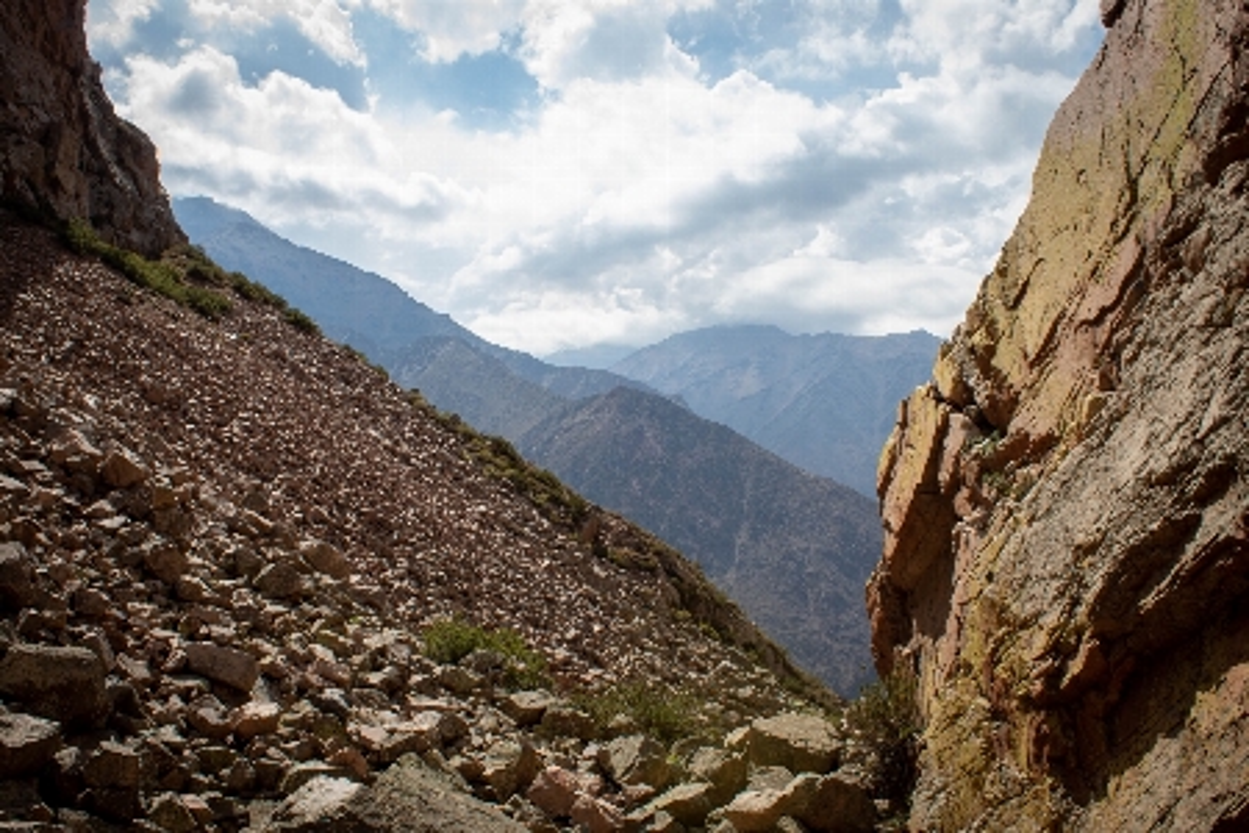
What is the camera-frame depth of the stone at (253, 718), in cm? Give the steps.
Opposite edges: (231, 720), (280, 720)
Physical span across the line of sight ≈ 34.3 cm
Apparent span = 280 - 231 = 49 px
Focal length ≈ 890 px
Depth = focal length × physical span / apparent span = 890 × 34.3 / 49 = 623.0 cm
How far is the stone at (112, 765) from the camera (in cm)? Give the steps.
Opposite edges: (82, 766), (141, 765)
Physical span across the line of sight ≈ 32.8 cm
Apparent span = √((141 - 82)² + (766 - 765)²) = 59 px
Depth = focal length × physical span / apparent span = 890 × 32.8 / 59 = 494.8 cm
